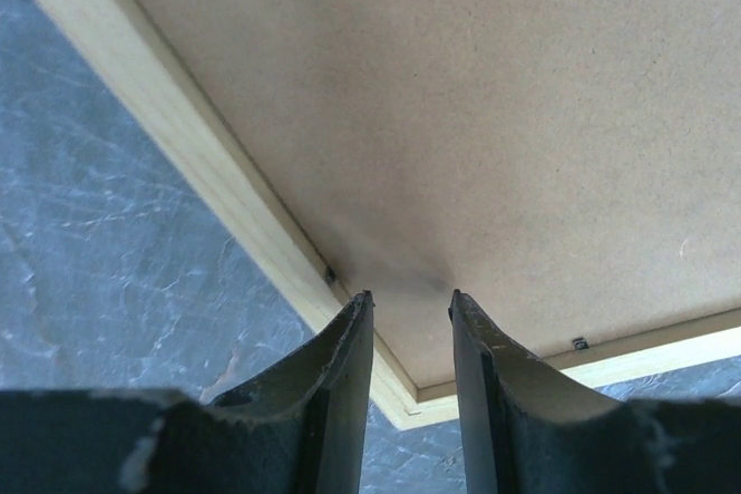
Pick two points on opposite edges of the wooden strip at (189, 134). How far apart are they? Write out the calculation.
Physical size ≈ 1.7 cm
Edge pixels: (165, 154), (215, 113)
Apparent size = √((215 - 165)² + (154 - 113)²) = 65 px
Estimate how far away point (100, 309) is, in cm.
18.0
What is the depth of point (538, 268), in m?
0.152
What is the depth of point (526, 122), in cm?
12.3
